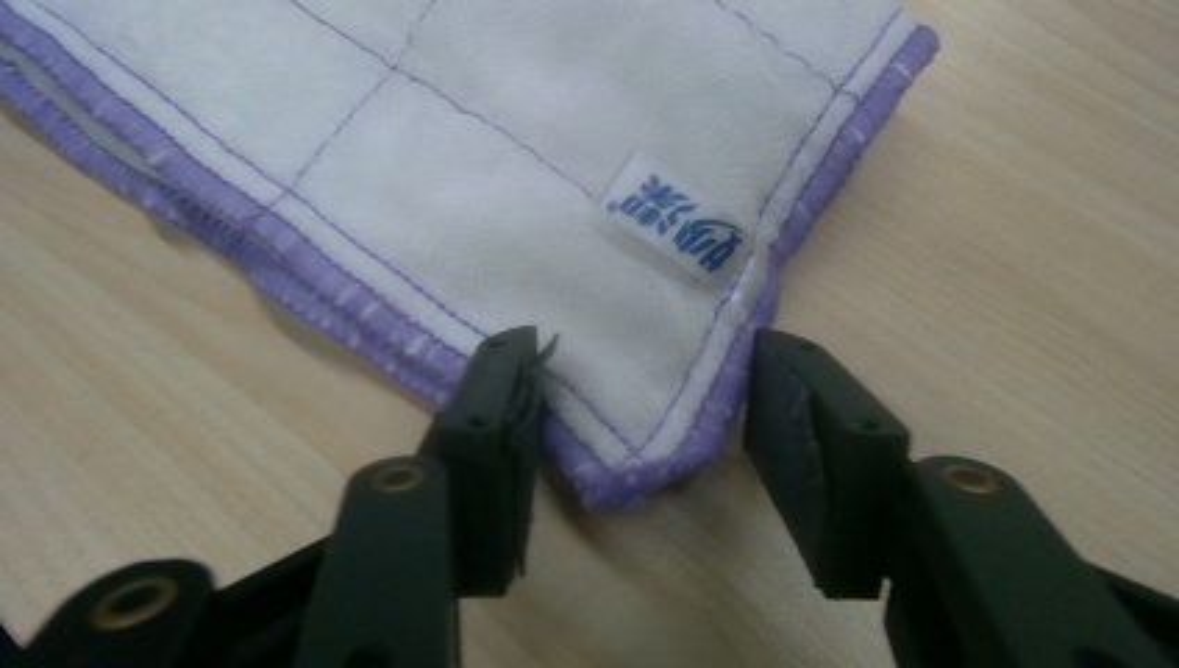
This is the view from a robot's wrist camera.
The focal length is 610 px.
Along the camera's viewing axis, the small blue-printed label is 118 mm out.
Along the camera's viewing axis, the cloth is 126 mm out.
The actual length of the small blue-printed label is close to 28 mm.
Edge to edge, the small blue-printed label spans 14 mm.
